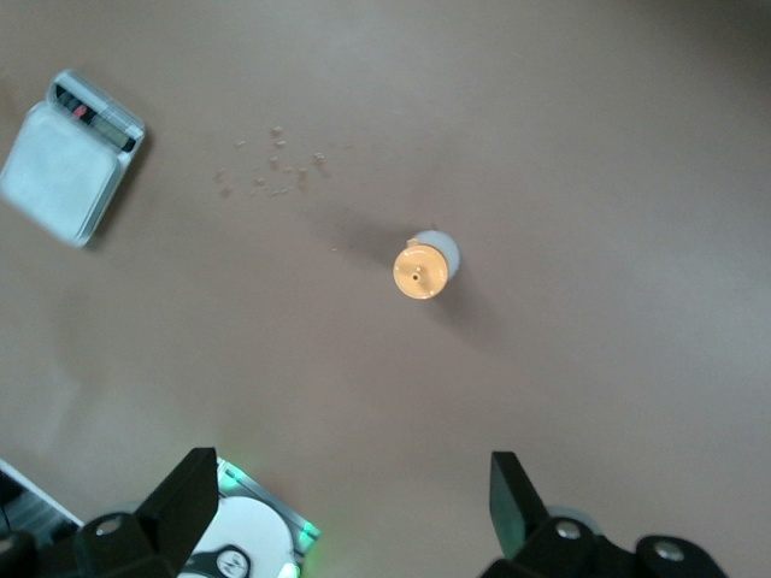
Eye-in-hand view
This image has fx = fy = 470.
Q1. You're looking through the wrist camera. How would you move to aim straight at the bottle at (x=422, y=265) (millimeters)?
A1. right by 46 and up by 51

